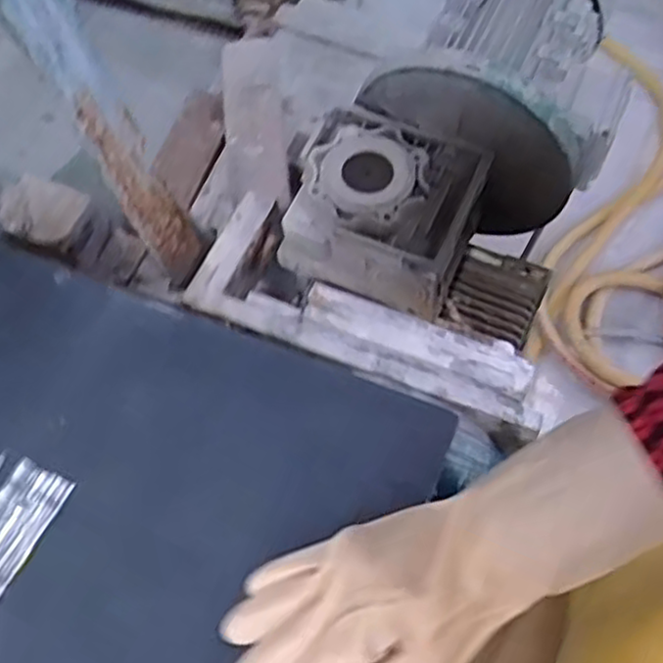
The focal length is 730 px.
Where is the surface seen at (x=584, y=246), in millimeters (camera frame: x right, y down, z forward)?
(554, -186, 1561)

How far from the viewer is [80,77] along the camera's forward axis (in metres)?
0.481

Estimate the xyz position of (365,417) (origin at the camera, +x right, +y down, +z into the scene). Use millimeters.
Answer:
(26, 63, 533)

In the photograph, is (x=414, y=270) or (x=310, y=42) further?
(x=310, y=42)

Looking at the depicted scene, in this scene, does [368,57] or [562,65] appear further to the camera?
[368,57]

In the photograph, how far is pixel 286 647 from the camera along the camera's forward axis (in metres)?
0.430

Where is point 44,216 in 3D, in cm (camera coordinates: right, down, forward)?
(-28.7, -11.5, 75.1)

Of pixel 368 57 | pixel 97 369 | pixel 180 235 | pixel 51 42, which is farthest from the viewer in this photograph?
pixel 368 57

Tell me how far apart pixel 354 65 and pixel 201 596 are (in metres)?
0.809

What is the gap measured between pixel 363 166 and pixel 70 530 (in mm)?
339

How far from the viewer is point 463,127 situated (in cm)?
56.0

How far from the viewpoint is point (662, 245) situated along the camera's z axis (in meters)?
1.594

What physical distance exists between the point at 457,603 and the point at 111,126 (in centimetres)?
39.6

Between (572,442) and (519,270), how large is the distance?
0.292m

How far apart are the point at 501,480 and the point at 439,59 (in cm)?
30.5

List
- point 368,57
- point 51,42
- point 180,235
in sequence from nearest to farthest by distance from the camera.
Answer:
point 51,42, point 180,235, point 368,57

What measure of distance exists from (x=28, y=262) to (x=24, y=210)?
167 mm

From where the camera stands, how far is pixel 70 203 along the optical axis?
0.751 meters

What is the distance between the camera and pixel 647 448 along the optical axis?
0.377 meters

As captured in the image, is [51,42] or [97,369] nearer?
[51,42]

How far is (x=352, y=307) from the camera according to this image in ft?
2.025

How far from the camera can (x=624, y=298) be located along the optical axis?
1377mm

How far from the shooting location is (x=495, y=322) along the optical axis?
65.5cm
